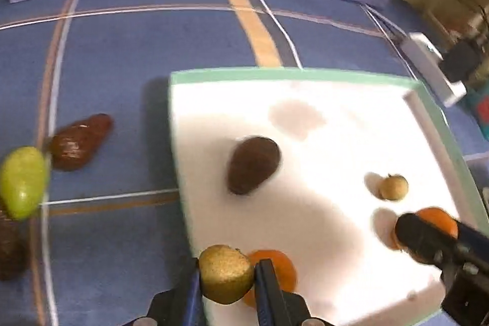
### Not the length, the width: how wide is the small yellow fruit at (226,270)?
Approximately 20 mm.

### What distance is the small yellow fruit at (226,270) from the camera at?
Approximately 106 mm.

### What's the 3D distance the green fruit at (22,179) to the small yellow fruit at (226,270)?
Approximately 152 mm.

